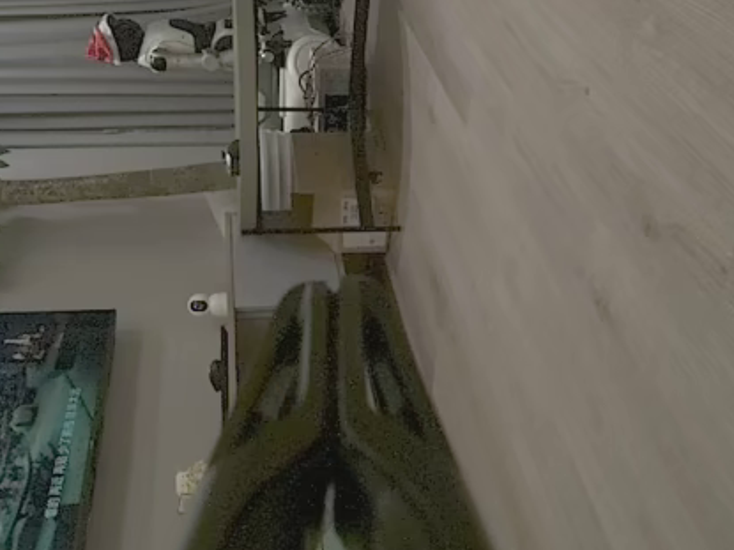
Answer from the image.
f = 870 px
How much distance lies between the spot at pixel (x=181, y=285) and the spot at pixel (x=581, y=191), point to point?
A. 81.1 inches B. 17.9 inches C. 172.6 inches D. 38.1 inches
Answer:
A.
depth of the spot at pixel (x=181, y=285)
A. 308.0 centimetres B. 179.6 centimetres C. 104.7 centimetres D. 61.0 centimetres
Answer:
A.
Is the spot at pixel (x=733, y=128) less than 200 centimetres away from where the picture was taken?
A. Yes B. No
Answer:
A.
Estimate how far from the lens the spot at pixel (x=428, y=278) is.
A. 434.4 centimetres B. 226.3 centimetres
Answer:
B.
